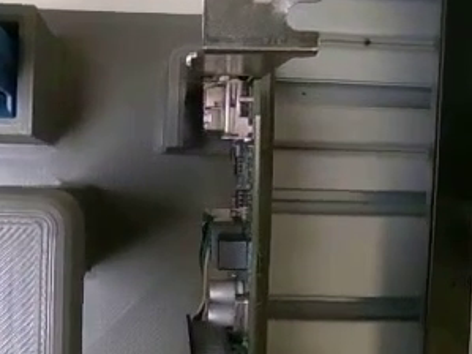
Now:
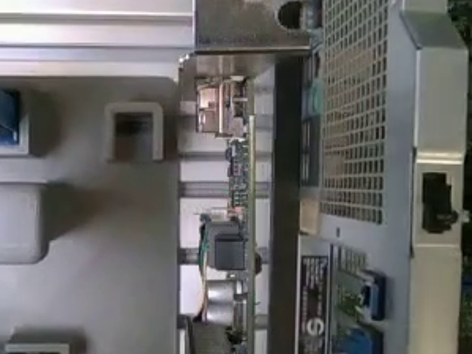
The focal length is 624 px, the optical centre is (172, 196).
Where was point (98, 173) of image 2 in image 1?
[149, 169]
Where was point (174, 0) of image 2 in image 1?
out of view
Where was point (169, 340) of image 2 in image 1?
out of view
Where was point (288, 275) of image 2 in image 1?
[454, 346]
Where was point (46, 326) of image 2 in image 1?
out of view
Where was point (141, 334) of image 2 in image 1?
out of view
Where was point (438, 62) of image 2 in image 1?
out of view
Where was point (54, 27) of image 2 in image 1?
out of view
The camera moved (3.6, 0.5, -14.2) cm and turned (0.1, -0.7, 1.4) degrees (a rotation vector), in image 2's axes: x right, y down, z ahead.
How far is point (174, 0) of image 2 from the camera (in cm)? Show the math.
Match in image 1: out of view, so can't triangulate
Depth ≈ 36.8 cm
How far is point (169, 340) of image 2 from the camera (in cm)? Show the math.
Match in image 1: out of view, so can't triangulate
Depth ≈ 36.8 cm
